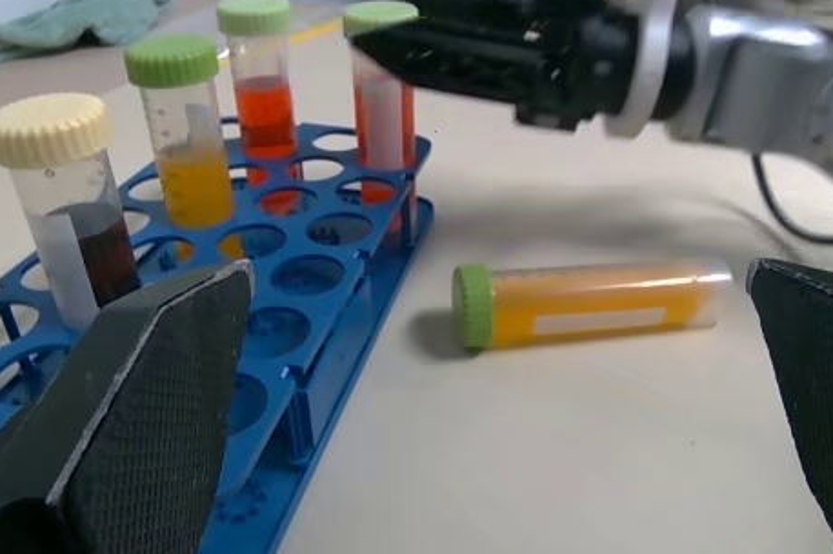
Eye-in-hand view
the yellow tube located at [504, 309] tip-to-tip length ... 4.3 in
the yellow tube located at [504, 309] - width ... 1.2 in
